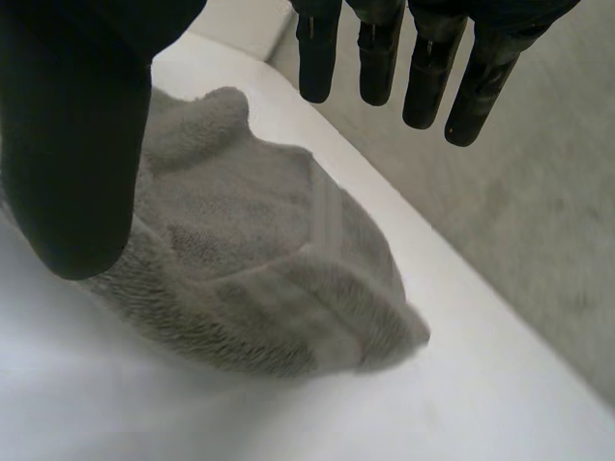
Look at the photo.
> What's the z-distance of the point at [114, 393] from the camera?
17.4 cm
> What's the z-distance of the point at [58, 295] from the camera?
19.5 cm
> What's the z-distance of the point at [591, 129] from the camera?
50.0 cm
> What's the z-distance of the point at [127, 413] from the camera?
17.0 cm
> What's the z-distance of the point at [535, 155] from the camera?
54.3 cm
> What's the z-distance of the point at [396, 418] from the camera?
25.8 cm
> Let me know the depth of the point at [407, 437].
25.1 cm
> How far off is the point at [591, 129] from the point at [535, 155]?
7.0 cm
